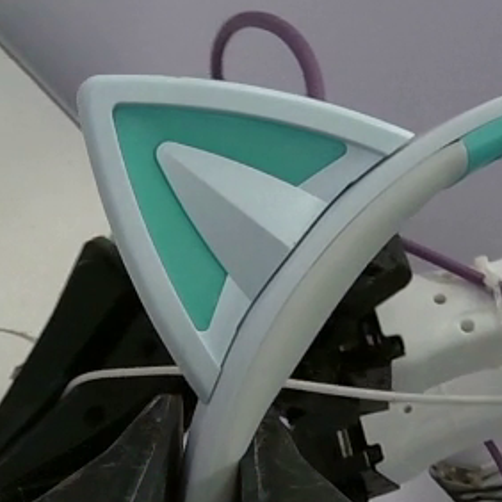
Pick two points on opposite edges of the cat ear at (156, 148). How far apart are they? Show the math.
Actual size ≈ 4.0 cm
Edge pixels: (81, 90), (288, 252)
Apparent size = √((288 − 81)² + (252 − 90)²) = 263 px
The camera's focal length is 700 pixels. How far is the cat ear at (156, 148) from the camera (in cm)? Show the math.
Depth = focal length × actual size ÷ apparent size = 700 × 4.0 ÷ 263 = 10.6 cm
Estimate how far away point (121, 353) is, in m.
0.260
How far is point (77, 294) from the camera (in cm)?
26.1
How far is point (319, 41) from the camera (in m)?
0.684
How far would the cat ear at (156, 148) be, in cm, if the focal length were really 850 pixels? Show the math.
Depth = focal length × actual size ÷ apparent size = 850 × 4.0 ÷ 263 = 12.9 cm
